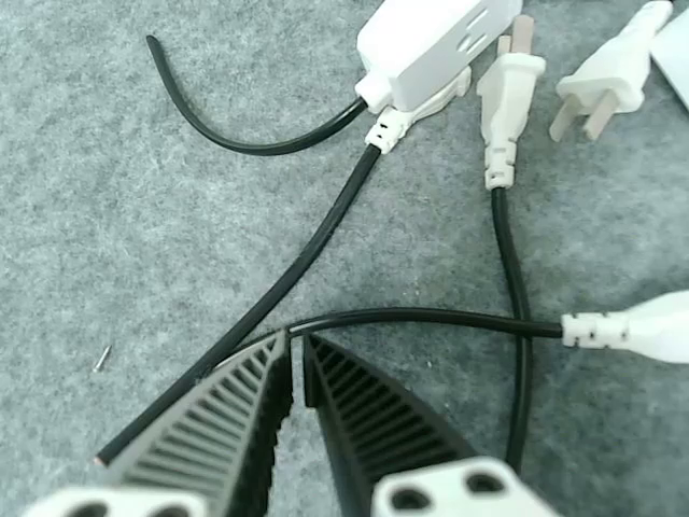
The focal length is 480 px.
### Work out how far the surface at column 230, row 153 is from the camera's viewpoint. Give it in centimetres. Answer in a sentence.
From where the picture was taken, the surface at column 230, row 153 is about 18.2 centimetres away.

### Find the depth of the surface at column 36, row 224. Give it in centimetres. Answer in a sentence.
The estimated depth of the surface at column 36, row 224 from the camera is 19.2 centimetres.

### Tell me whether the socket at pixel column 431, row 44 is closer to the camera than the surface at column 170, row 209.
yep

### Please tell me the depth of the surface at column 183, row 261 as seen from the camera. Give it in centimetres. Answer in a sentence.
In this image, the depth of the surface at column 183, row 261 is roughly 17.5 centimetres.

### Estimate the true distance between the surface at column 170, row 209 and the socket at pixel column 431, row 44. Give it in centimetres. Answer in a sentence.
The surface at column 170, row 209 and the socket at pixel column 431, row 44 sit about 10.8 centimetres from each other.

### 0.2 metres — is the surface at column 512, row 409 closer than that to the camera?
yep

